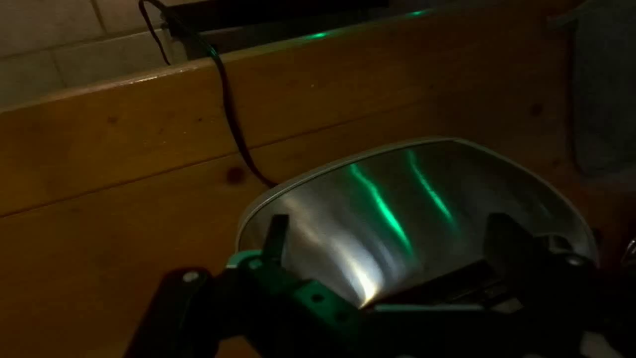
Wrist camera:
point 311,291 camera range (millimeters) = 95
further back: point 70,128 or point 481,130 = point 481,130
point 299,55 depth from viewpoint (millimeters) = 334
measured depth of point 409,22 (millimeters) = 348
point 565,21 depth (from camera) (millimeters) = 383
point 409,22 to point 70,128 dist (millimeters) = 317
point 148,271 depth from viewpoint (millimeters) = 355
